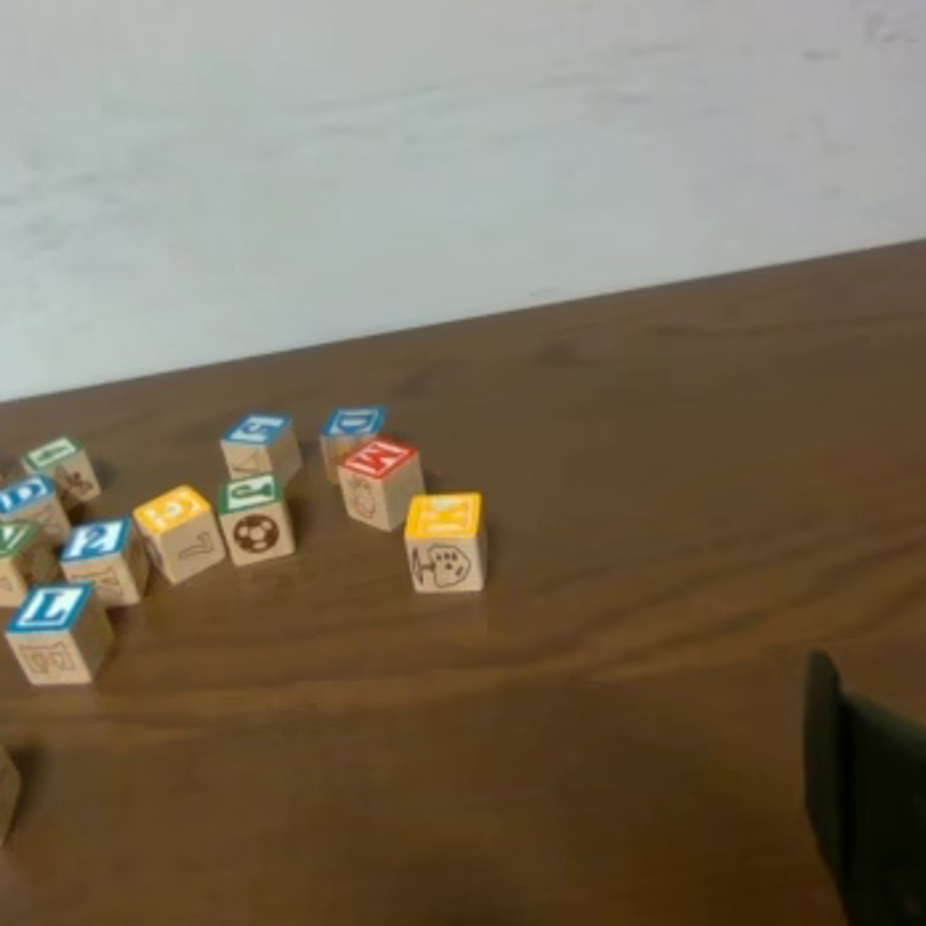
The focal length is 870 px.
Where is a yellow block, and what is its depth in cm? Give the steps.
Position in the image: (445, 517)
Edges: (407, 517), (479, 514)
Span in pixels = sqrt((479 - 407)^2 + (517 - 514)^2) = 72 px
True span: about 3.0 cm
Depth = focal length * true span / span in pixels = 870 * 3.0 / 72 = 36.2 cm
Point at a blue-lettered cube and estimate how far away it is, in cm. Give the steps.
Position in the image: (59, 637)
Edges: (6, 633), (113, 633)
Span in pixels = 113 - 6 = 107 px
True span: about 4.4 cm
Depth = focal length * true span / span in pixels = 870 * 4.4 / 107 = 35.8 cm
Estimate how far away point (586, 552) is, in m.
0.375
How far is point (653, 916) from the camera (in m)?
0.238
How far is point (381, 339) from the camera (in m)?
0.610
